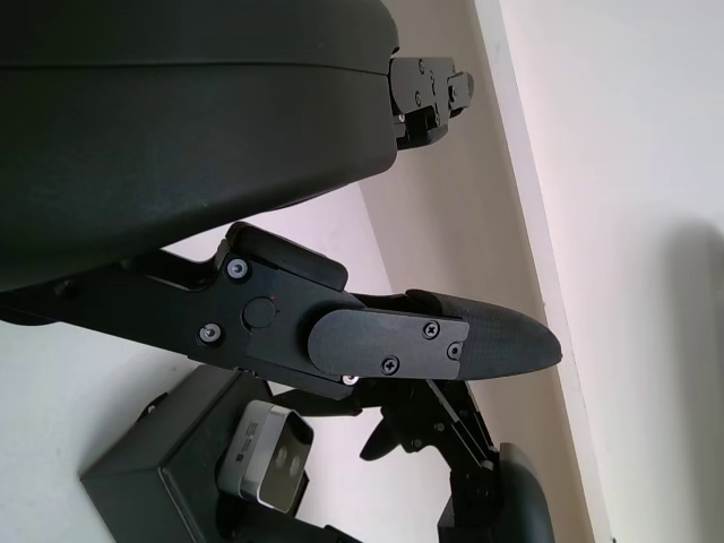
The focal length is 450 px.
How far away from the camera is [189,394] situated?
0.170m

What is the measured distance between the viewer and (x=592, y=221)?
0.434 metres

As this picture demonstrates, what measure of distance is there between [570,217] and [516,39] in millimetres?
174

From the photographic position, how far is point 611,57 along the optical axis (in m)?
0.382

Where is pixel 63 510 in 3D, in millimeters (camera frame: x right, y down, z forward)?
(-91, 74, 135)

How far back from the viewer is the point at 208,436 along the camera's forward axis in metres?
0.150

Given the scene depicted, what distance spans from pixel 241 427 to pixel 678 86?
44.4 cm

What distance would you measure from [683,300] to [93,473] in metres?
0.515

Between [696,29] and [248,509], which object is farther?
[696,29]

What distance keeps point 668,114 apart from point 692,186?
7.1cm

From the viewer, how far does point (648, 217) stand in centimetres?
42.4

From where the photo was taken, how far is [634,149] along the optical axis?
405 mm

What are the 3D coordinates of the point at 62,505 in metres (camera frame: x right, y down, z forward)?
(-0.091, 0.072, 0.135)

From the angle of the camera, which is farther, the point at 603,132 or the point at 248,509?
the point at 603,132

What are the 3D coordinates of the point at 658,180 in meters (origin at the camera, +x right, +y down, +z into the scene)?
(0.279, -0.083, 0.411)

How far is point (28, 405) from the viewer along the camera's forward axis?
0.430 feet

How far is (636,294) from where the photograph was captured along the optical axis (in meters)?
0.453

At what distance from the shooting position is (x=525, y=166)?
40.0 centimetres

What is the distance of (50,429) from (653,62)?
482 millimetres

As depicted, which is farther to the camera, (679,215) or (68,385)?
(679,215)
